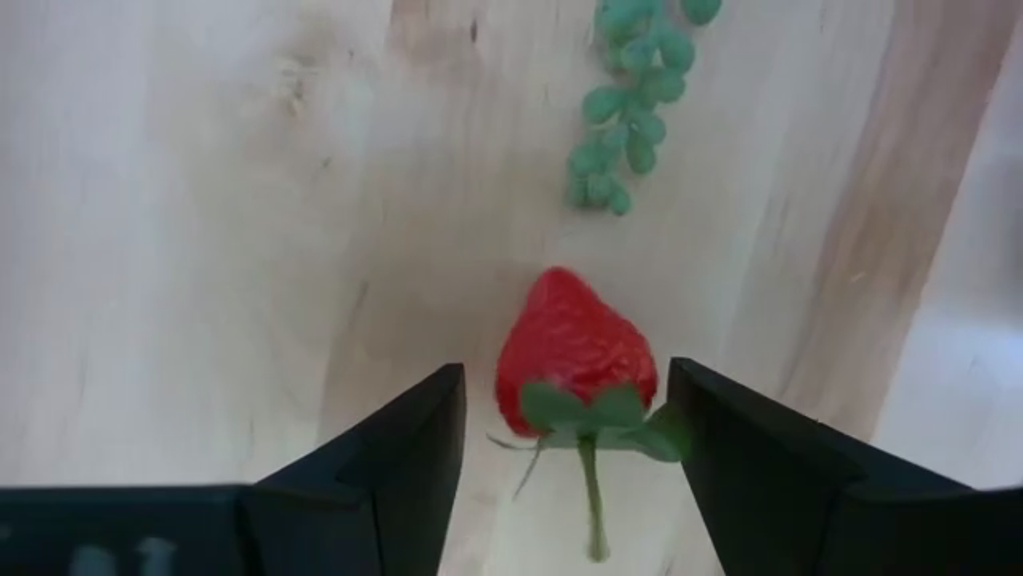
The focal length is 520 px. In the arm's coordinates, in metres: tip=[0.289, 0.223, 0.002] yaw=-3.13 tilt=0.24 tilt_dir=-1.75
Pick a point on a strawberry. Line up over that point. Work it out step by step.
Strawberry: pixel (577, 373)
Where the gripper would land: (564, 383)
Error right in the picture ~ -0.001 m
Error up in the picture ~ 0.008 m
Picture right, in the arm's axes = (cos(yaw), sin(yaw)) = (cos(-3.13), sin(-3.13)) = (-1.000, -0.012)
Picture up, in the arm's axes = (-sin(yaw), cos(yaw)) = (0.012, -1.000)
Move = error right * picture right + error up * picture up = -0.001 * (-1.000, -0.012) + 0.008 * (0.012, -1.000) = (0.001, -0.008) m
Goal = tip + move = (0.289, 0.223) + (0.001, -0.008) = (0.290, 0.215) m
Length of the move = sqrt(0.001**2 + (-0.008)**2) = 0.008 m
Lined up before the move (within 0.02 m)? 0.008 < 0.02, so yes
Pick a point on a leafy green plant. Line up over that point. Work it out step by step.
Leafy green plant: pixel (648, 47)
Where the gripper would land: (564, 383)
Error right in the picture ~ 0.016 m
Error up in the picture ~ 0.068 m
Picture right, in the arm's axes = (cos(yaw), sin(yaw)) = (cos(-3.13), sin(-3.13)) = (-1.000, -0.012)
Picture up, in the arm's axes = (-sin(yaw), cos(yaw)) = (0.012, -1.000)
Move = error right * picture right + error up * picture up = 0.016 * (-1.000, -0.012) + 0.068 * (0.012, -1.000) = (-0.015, -0.068) m
Goal = tip + move = (0.289, 0.223) + (-0.015, -0.068) = (0.274, 0.155) m
Length of the move = sqrt((-0.015)**2 + (-0.068)**2) = 0.070 m
Lined up before the move (within 0.02 m)? 0.070 >= 0.02, so no
